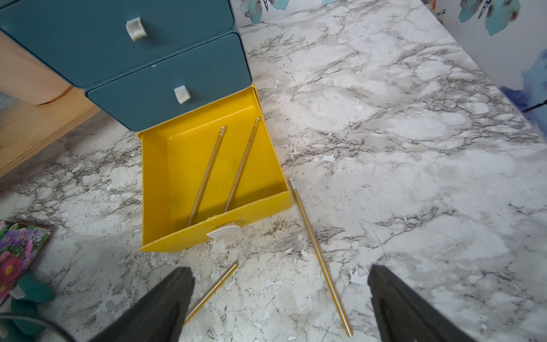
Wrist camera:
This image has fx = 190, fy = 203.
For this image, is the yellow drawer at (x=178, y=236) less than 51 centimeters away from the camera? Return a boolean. true
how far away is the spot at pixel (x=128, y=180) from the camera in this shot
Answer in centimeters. 34.2 centimeters
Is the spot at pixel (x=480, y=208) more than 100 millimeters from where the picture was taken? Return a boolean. true
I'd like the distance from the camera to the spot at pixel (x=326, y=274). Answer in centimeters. 23.2 centimeters
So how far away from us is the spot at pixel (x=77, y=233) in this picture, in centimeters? 31.4 centimeters
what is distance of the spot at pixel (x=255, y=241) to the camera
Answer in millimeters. 267 millimeters
